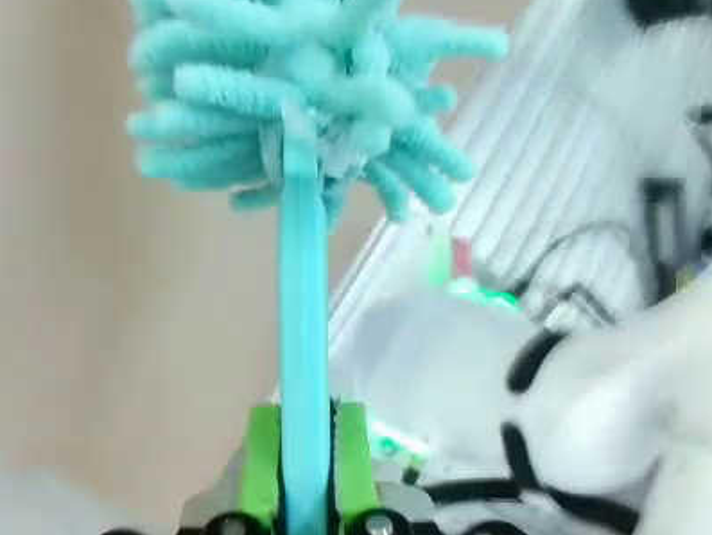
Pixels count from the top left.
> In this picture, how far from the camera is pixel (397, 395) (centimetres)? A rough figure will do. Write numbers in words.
Fifty-two centimetres.
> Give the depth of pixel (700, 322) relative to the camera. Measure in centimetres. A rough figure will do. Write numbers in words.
Thirty-four centimetres.
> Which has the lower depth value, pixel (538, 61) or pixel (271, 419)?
Pixel (271, 419).
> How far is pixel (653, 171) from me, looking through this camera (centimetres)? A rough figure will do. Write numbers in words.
Seventy-nine centimetres.
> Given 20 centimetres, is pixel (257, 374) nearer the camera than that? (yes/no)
No.
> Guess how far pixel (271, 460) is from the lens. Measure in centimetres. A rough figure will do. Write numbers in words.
Twelve centimetres.
